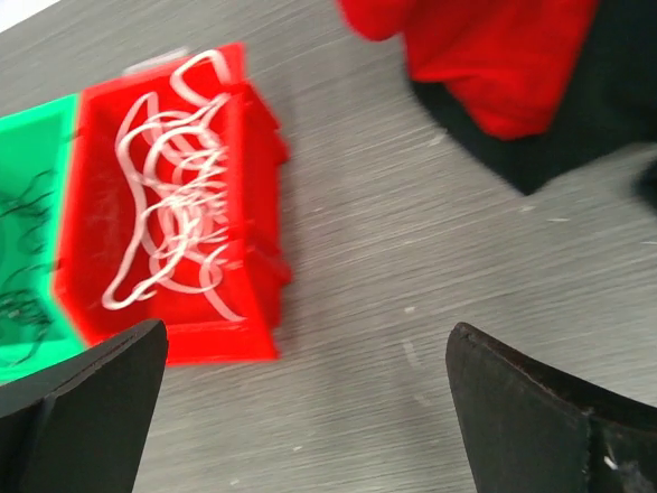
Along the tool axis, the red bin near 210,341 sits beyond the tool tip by 6.4 cm.
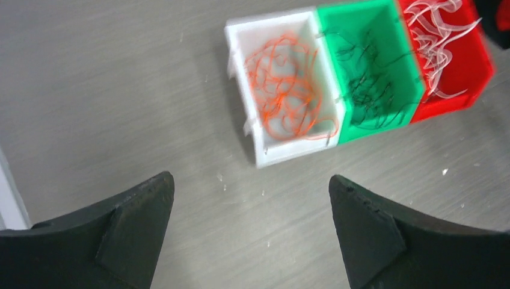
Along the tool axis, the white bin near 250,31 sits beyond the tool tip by 23.5 cm.
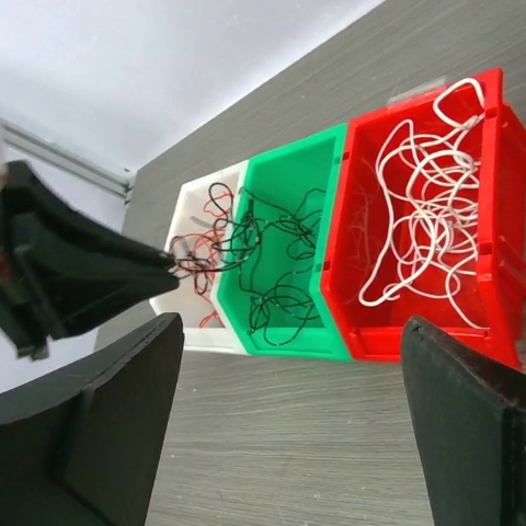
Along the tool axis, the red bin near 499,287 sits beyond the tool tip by 7.2 cm.
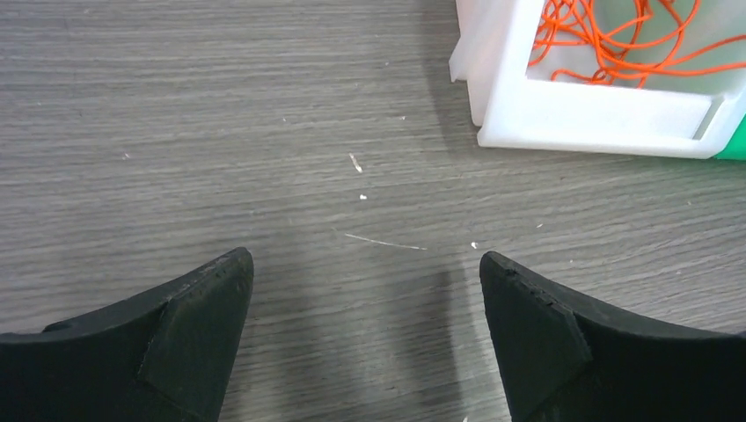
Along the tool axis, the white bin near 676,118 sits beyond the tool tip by 5.6 cm.
